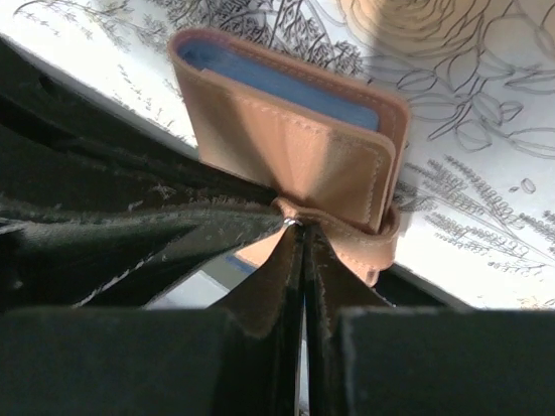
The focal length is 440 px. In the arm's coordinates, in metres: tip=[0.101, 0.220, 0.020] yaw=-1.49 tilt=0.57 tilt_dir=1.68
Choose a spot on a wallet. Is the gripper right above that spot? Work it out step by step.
Wallet: pixel (298, 129)
Going straight down, the gripper lands at: (334, 193)
Offset right in the picture ≈ -0.004 m
Offset up in the picture ≈ 0.045 m
Picture right, in the arm's axes = (cos(yaw), sin(yaw)) = (cos(-1.49), sin(-1.49)) = (0.081, -0.997)
Picture up, in the arm's axes = (-sin(yaw), cos(yaw)) = (0.997, 0.081)
Move = offset right · picture right + offset up · picture up = -0.004 · (0.081, -0.997) + 0.045 · (0.997, 0.081) = (0.045, 0.008) m
New position = tip + move = (0.101, 0.220) + (0.045, 0.008) = (0.146, 0.228) m
Length of the move = √(0.045² + 0.008²) = 0.046 m
Lined up (within 0.02 m)? 0.046 ≥ 0.02, so no
